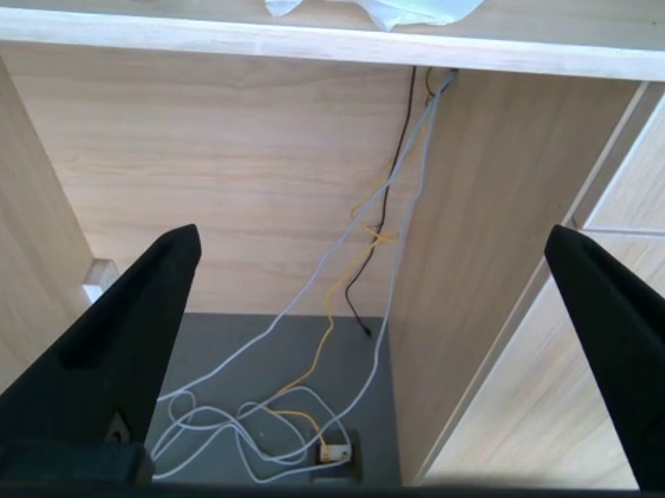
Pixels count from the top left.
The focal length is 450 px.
Input: quick check: the floor located at <270, 435> or the spot at pixel <621, 101> closer to cam?
Output: spot at pixel <621, 101>
Input: The spot at pixel <104, 195> from the floor located at <270, 435>, distance in m?
Output: 0.671
Input: What's the distance to the spot at pixel <111, 219> from the camera position in m?
Output: 1.087
Input: In this image, which is closer: the spot at pixel <524, 28> or the spot at pixel <270, 379>?
Output: spot at pixel <524, 28>
